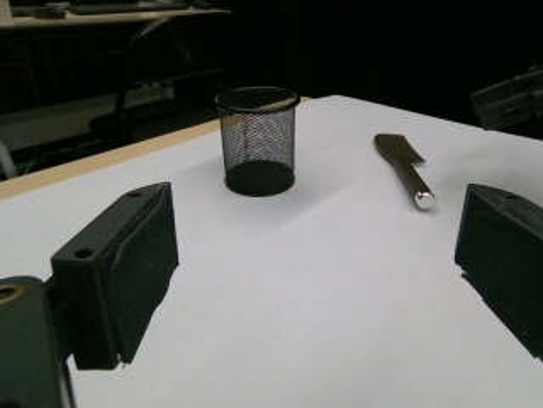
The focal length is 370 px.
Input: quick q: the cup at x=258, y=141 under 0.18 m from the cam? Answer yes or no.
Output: no
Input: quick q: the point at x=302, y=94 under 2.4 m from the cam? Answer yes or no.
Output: yes
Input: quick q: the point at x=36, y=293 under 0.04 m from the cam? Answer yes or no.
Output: no
